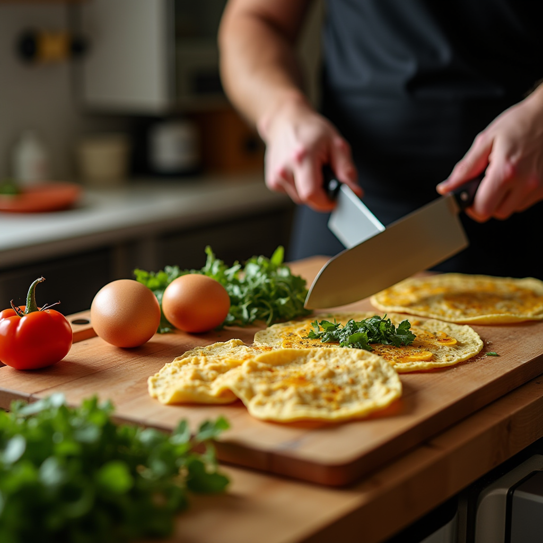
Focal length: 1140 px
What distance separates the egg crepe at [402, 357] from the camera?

I'd say 824 mm.

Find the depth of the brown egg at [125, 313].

About 848 mm.

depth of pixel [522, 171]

Roughly 974 mm.

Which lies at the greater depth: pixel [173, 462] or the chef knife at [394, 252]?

My answer is the chef knife at [394, 252].

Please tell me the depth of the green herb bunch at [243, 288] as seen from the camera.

The green herb bunch at [243, 288] sits about 959 mm away.

